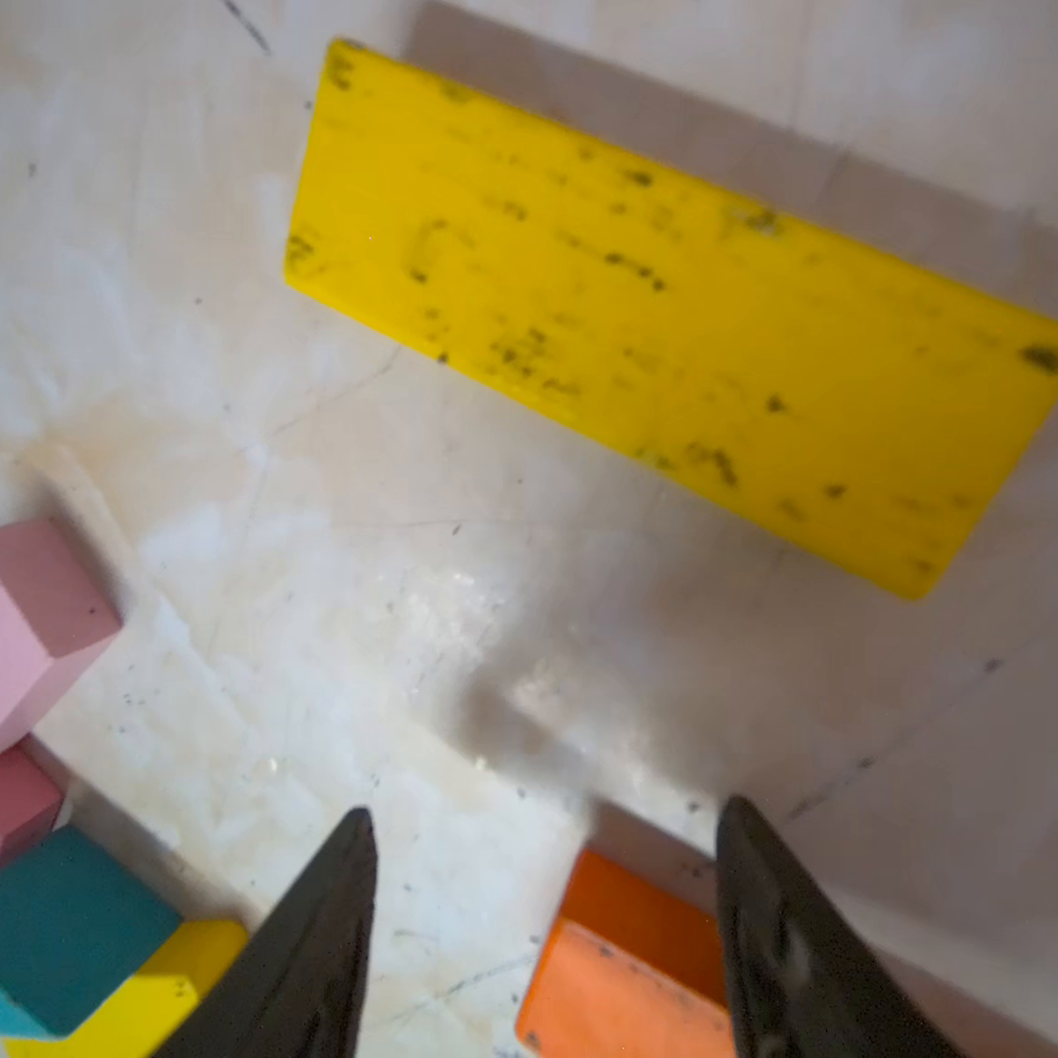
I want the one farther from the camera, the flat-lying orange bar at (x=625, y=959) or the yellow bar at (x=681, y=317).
the flat-lying orange bar

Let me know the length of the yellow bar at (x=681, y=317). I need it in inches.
3.6 inches

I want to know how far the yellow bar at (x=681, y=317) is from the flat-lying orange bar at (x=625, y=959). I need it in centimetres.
8.8 centimetres

